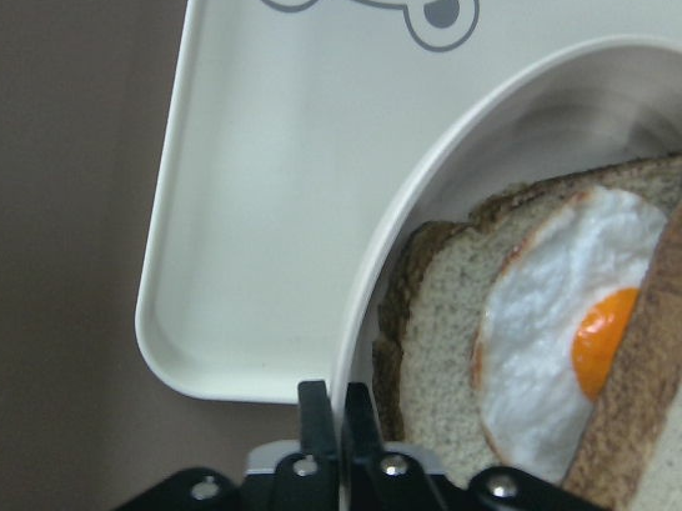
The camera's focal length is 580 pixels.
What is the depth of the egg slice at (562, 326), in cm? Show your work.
Actual span ≈ 3.9 cm
Edges: (487, 297), (616, 347)
Apparent span = √((616 - 487)² + (347 - 297)²) = 138 px
Distance from the camera = focal length × actual span / apparent span = 580 × 3.9 / 138 = 16.4 cm
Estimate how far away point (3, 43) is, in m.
0.206
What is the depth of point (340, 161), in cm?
24.2
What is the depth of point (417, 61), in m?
0.246
